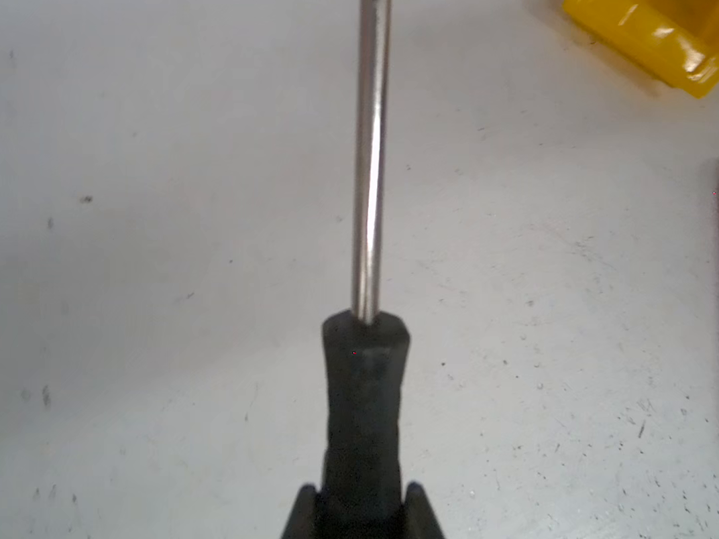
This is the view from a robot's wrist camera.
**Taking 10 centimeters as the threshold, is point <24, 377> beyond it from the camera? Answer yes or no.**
Yes

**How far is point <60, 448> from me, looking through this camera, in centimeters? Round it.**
24 centimeters

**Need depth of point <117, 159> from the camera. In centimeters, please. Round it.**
29 centimeters

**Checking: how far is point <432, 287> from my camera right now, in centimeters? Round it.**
29 centimeters

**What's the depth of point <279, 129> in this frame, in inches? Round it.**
12 inches

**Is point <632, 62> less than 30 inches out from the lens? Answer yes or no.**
Yes

